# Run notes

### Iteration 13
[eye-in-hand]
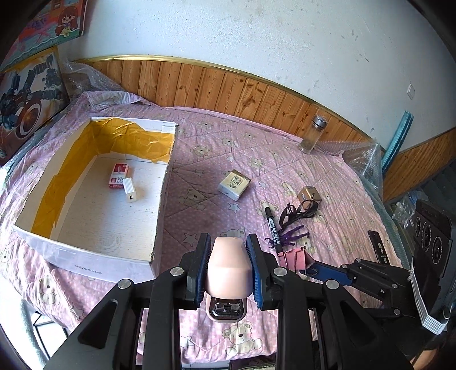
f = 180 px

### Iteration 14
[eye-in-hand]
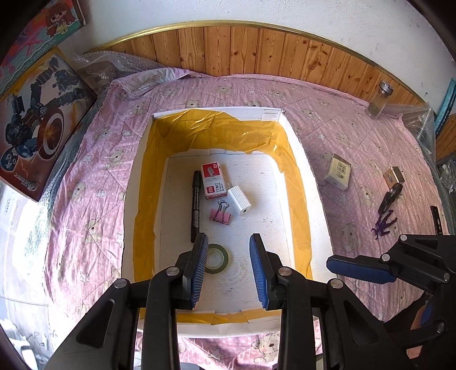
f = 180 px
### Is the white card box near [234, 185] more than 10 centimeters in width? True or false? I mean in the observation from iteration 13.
false

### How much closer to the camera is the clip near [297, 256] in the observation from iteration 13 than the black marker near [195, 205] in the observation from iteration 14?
16.2 centimeters

